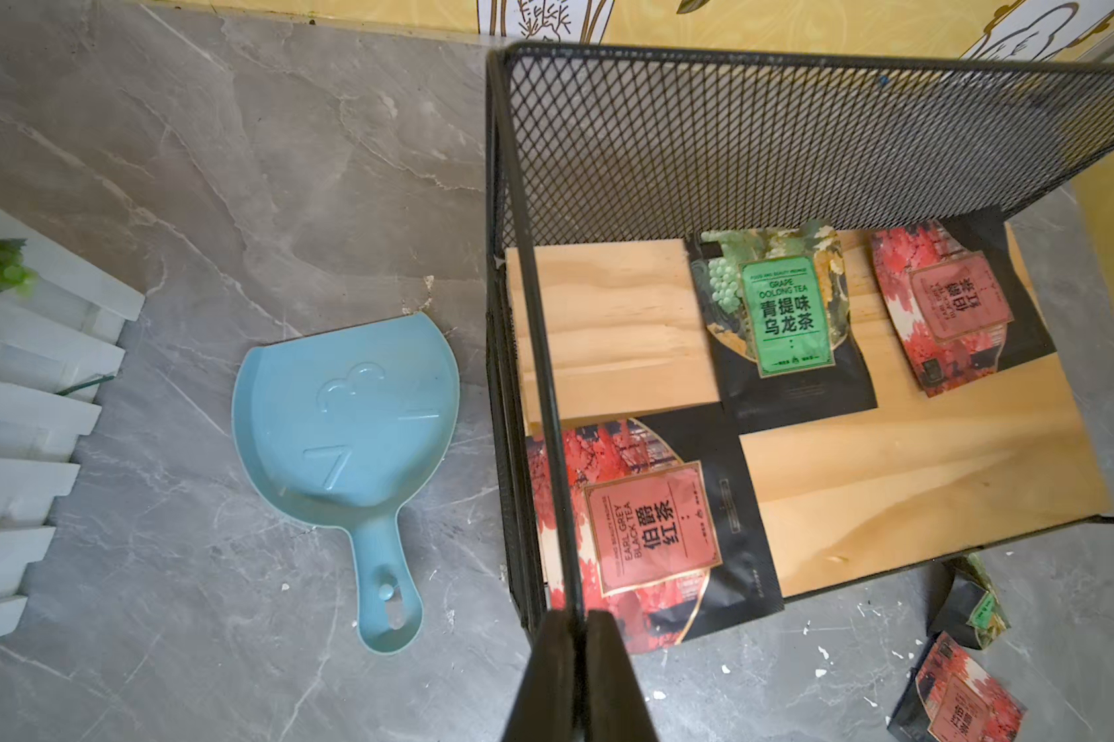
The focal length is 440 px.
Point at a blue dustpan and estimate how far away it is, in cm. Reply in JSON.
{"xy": [344, 401], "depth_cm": 31.4}
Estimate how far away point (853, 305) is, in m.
0.200
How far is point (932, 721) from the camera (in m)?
0.341
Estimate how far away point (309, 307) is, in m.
0.326
